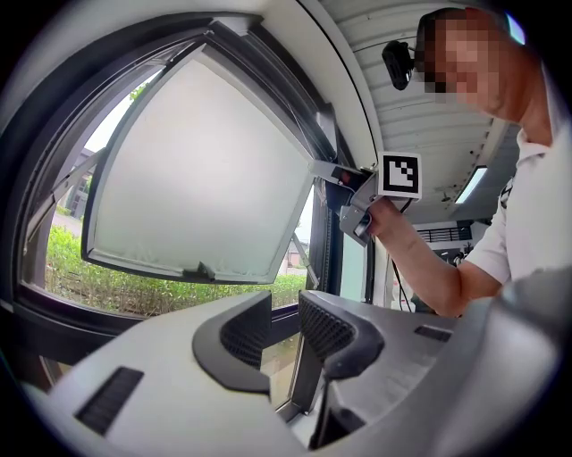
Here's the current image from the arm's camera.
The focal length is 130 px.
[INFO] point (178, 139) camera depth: 31.3 cm
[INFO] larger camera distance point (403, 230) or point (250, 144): point (250, 144)
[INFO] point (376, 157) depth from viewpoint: 143.8 cm
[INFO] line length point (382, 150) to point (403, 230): 190.6 cm
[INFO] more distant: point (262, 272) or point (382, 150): point (382, 150)
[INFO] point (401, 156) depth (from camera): 13.7 cm
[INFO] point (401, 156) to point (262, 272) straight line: 72.0 cm
